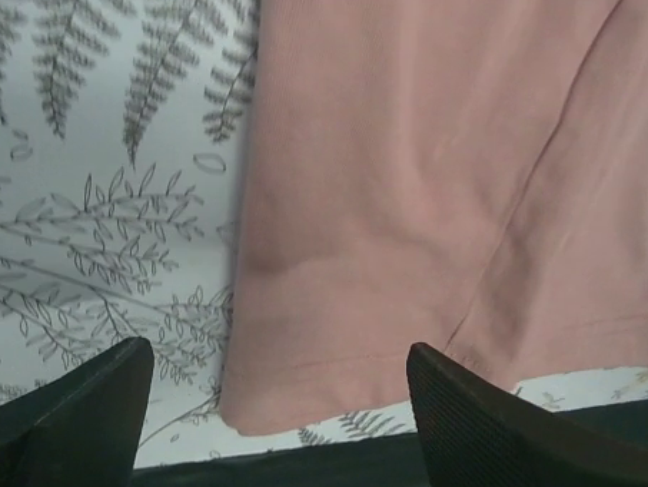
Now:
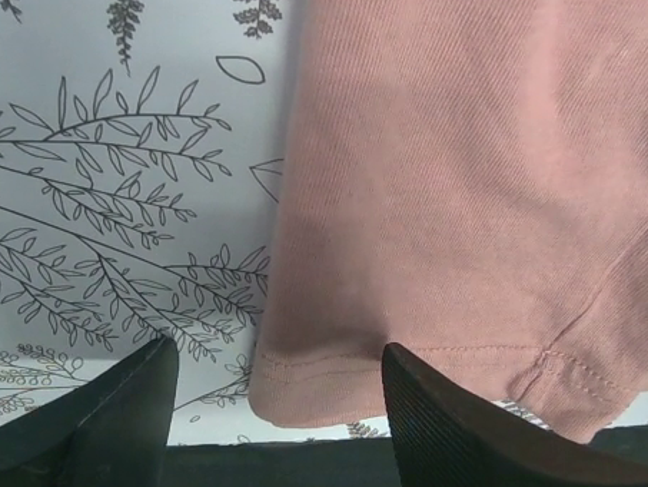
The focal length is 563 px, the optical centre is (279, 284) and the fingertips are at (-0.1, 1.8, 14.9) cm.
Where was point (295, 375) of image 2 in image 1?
[256, 386]
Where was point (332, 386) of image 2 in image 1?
[286, 394]
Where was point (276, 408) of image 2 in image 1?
[243, 417]
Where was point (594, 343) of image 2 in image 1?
[475, 341]
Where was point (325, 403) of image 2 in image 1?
[281, 410]
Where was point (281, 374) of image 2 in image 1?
[245, 386]
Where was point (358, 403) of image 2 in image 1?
[306, 409]
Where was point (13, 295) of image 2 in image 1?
[36, 338]
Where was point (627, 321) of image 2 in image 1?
[494, 322]
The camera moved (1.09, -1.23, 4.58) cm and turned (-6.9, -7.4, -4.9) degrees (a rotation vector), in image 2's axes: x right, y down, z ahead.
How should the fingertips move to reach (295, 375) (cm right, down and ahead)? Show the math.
Match in image 1: (256, 386)
Lens distortion: small
With the camera's turn undone = (256, 386) rotated by (6.9, 7.4, 4.9) degrees = (323, 318)
Shift in y = 318 - 375 = -57 px
Pixels from centre = 318 - 284 = 34 px
Depth = (focal length * move down - pixels from centre * move ahead) / shift = (563 * (-1.23) - 34 * 4.58) / (-57) = (-692.49 - 155.72) / (-57) = -848.21 / (-57) = 14.9 cm
Right of the camera = (x - centre x) * depth / focal length = (295 - 279) * 14.9 / 563 = 0.4 cm
Down from the camera = (y - centre y) * depth / focal length = (375 - 284) * 14.9 / 563 = 2.4 cm
Offset = (right, down, depth) - fingertips = (0.4, 2.4, 14.9) - (-0.1, 1.8, 14.9) = (0.5, 0.6, 0.0) cm
If I closed now, would that point be between the fingertips? yes
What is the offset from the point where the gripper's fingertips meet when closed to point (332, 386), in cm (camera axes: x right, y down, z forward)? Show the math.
Match in image 1: (286, 394)
Lens distortion: small
With the camera's turn undone = (286, 394) rotated by (6.9, 7.4, 4.9) degrees = (352, 329)
Shift in y = 329 - 386 = -57 px
Pixels from centre = 329 - 284 = 45 px
Depth = (focal length * move down - pixels from centre * move ahead) / shift = (563 * (-1.23) - 45 * 4.58) / (-57) = (-692.49 - 206.1) / (-57) = -898.59 / (-57) = 15.8 cm
Right of the camera = (x - centre x) * depth / focal length = (332 - 279) * 15.8 / 563 = 1.5 cm
Down from the camera = (y - centre y) * depth / focal length = (386 - 284) * 15.8 / 563 = 2.9 cm
Offset = (right, down, depth) - fingertips = (1.5, 2.9, 15.8) - (-0.1, 1.8, 14.9) = (1.6, 1.1, 0.9) cm
If I closed now, would that point be between the fingertips? maybe
